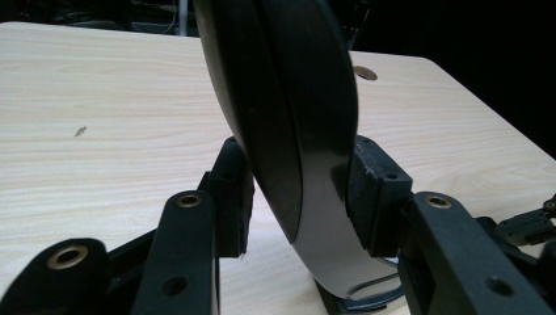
excess range of point 357,74 relative to point 411,215 (m)	0.449
sensor-to-point 519,206 distance (m)	0.372
point 323,22 z-depth (m)	0.055
lens-to-point 32,248 distance (m)	0.199
how much farther point 491,101 is than point 156,91 (m)	0.714
